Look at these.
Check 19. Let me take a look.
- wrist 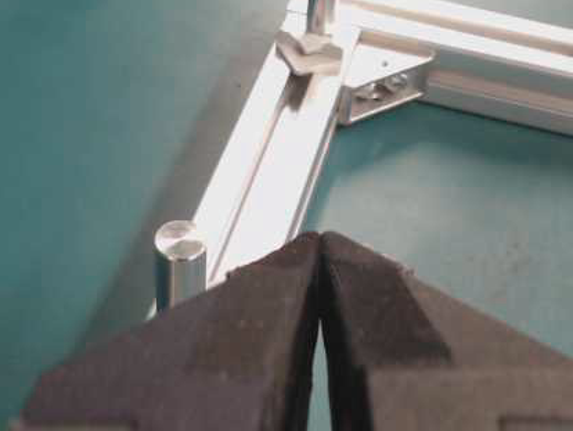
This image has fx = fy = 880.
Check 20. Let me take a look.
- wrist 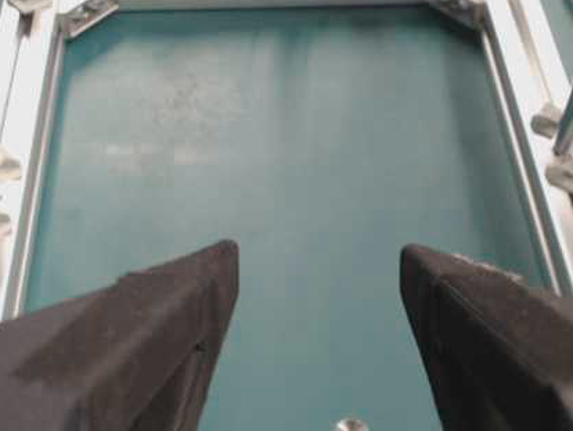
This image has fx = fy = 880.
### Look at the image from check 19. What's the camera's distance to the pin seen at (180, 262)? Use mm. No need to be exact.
197

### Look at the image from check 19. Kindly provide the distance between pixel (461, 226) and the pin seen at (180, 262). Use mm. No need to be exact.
151

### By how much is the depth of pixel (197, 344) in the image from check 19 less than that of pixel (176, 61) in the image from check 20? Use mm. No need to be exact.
423

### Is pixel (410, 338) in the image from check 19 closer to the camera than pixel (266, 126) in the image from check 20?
yep

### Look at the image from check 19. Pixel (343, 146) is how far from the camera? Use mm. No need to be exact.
344

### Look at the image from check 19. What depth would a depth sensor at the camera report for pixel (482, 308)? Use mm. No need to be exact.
295

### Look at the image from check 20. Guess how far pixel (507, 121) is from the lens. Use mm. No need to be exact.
472

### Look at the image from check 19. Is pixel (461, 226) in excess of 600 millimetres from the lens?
nope

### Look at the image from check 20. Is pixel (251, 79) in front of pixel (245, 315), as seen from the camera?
nope

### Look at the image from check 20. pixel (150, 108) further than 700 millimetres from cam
nope

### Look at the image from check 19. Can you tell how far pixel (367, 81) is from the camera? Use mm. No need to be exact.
335

